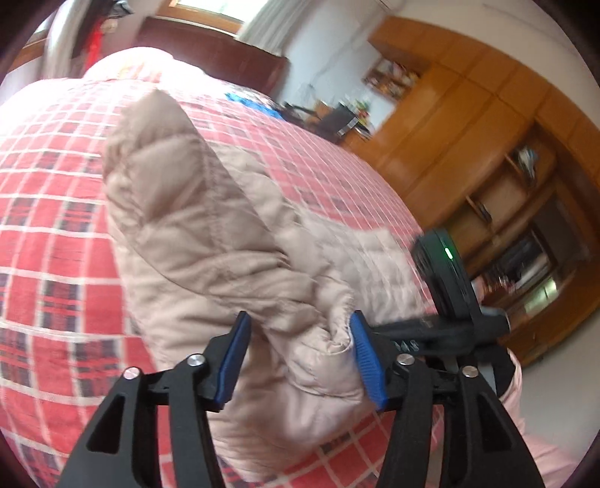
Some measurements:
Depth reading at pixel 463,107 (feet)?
about 4.2 feet
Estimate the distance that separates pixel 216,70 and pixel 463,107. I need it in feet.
about 8.4 feet
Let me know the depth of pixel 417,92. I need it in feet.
about 5.3 feet
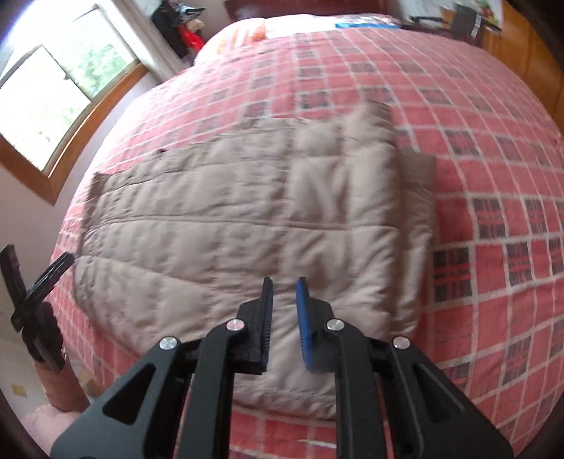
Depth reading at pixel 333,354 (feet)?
about 0.2 feet
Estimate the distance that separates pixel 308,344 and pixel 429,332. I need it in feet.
about 0.4 feet
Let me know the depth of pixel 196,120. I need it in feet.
about 1.2 feet
